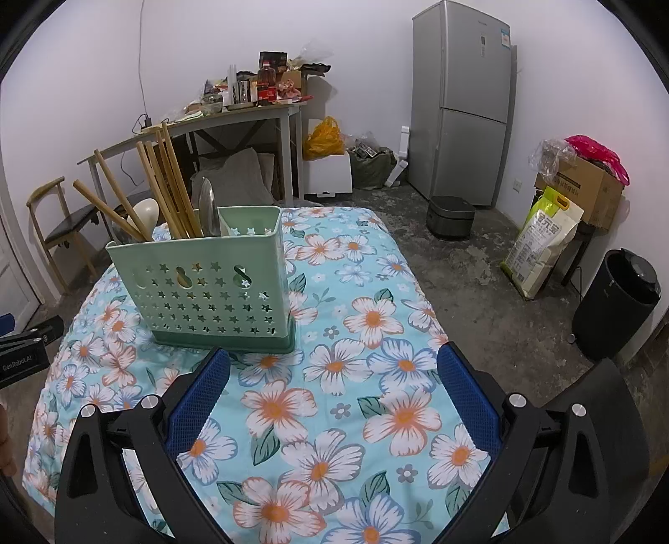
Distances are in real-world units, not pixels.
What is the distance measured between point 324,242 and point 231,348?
0.714ft

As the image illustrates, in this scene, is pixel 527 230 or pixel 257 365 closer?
pixel 257 365

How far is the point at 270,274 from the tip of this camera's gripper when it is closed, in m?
0.102

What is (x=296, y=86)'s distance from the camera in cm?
144.9

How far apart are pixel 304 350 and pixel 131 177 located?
2.200 m

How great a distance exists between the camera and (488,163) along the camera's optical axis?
1.591 metres

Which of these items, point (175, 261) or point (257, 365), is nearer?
point (175, 261)

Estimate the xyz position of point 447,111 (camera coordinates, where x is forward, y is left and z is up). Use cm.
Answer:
(135.3, -78.5, 111.5)

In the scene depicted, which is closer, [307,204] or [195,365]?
[195,365]

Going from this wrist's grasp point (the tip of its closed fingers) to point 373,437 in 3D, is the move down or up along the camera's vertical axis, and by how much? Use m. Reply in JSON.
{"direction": "down", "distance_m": 0.104}

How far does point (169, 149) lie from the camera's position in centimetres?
20.4

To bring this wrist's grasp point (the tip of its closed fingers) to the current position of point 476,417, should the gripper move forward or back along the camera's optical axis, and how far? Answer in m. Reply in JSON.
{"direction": "back", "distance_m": 0.062}

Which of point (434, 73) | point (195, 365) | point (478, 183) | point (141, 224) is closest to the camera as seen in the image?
point (141, 224)

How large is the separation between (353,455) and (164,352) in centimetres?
23.9

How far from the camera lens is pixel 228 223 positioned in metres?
0.243

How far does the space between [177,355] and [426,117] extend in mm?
2074

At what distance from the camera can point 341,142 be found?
5.856 ft

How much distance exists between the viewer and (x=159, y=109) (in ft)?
5.424

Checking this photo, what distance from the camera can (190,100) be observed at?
5.439 ft

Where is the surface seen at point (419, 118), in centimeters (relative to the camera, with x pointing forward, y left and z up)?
(170.3, -70.4, 127.1)

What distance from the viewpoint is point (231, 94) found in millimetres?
1058

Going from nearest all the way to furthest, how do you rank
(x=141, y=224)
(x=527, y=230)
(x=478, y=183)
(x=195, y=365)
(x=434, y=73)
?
(x=141, y=224) → (x=195, y=365) → (x=527, y=230) → (x=434, y=73) → (x=478, y=183)

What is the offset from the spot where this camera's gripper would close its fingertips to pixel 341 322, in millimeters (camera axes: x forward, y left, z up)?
(162, -10, -16)

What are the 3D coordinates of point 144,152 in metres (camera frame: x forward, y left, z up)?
(0.185, 0.188, 0.124)

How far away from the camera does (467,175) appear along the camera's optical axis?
165.9 centimetres

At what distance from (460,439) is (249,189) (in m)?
1.606

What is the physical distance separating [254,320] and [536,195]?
150.5 cm
